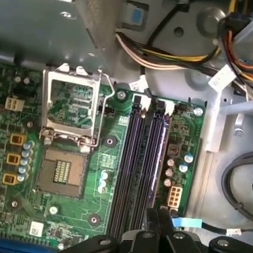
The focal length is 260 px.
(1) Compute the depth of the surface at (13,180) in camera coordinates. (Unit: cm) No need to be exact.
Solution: 24 centimetres
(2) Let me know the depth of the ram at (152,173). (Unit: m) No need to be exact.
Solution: 0.23 metres
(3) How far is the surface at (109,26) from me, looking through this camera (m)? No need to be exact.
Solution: 0.18 metres
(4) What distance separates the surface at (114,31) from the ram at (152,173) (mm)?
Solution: 124 millimetres
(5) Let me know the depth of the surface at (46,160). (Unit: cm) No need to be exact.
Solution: 24 centimetres
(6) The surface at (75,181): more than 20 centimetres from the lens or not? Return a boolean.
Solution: true
